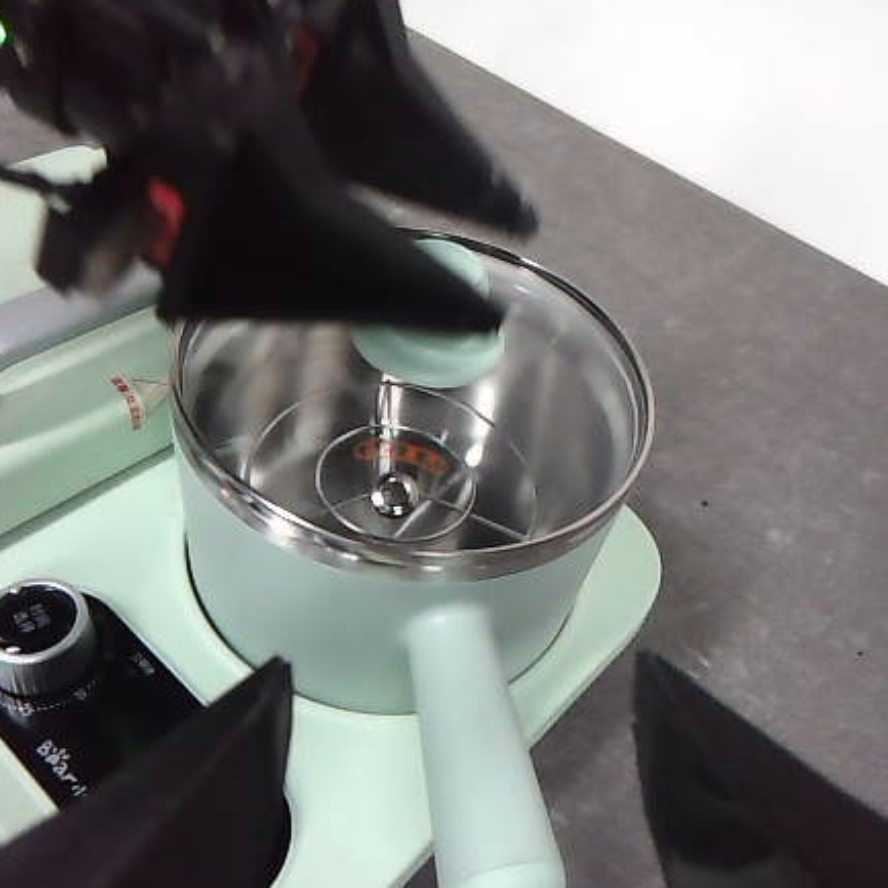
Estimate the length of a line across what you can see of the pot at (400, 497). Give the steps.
Actual span ≈ 12.9 cm
Edges: (187, 533), (570, 606)
Apparent span = √((570 - 187)² + (606 - 533)²) = 390 px
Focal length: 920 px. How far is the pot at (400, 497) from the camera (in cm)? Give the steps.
Depth = focal length · actual span / apparent span = 920 · 12.9 / 390 = 30.4 cm
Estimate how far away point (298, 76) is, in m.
0.254
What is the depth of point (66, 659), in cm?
29.5
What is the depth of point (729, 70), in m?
0.675
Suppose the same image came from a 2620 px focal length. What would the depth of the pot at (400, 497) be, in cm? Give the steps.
Depth = focal length · actual span / apparent span = 2620 · 12.9 / 390 = 86.7 cm
